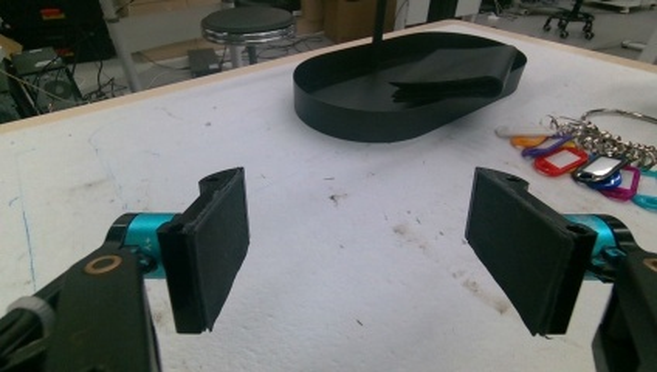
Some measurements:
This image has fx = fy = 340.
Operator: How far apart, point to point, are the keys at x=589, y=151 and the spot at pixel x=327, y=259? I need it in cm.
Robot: 23.9 centimeters
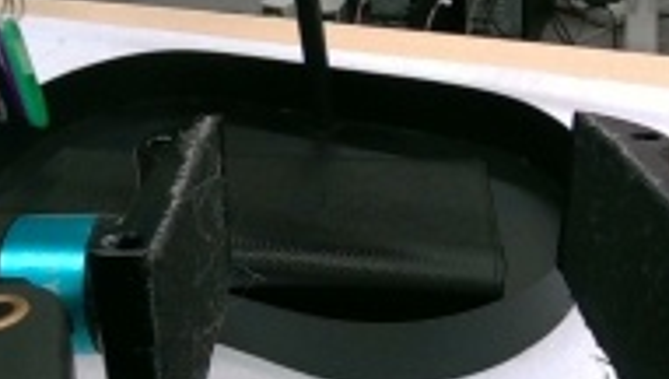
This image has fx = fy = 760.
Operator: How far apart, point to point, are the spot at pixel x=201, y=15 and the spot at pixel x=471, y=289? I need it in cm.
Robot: 42.1 centimeters
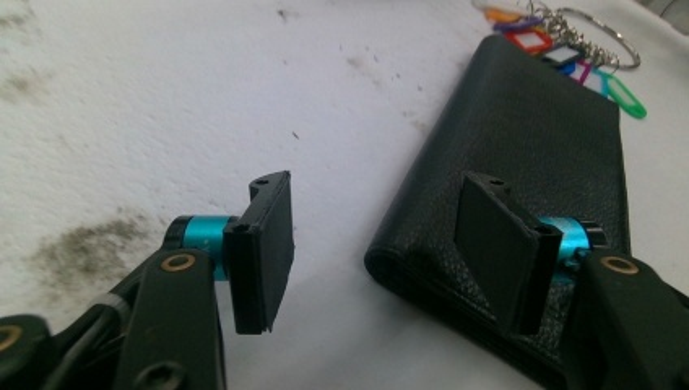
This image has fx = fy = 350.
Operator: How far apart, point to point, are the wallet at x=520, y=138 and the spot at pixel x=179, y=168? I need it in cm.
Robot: 15.0 centimeters
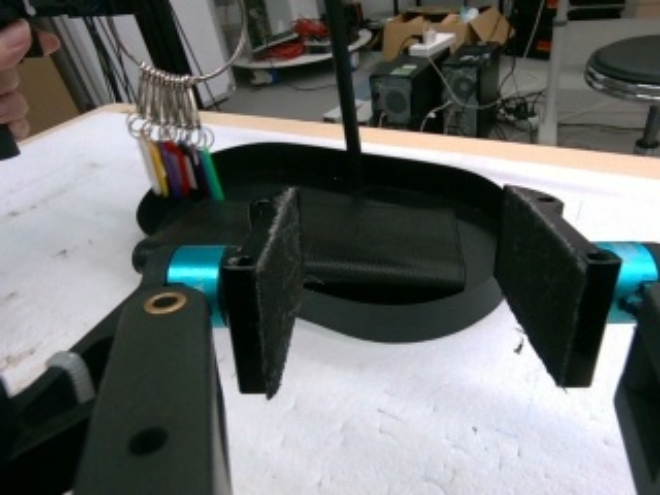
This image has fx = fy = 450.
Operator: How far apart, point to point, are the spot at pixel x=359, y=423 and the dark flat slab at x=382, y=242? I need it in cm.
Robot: 10.3 centimeters
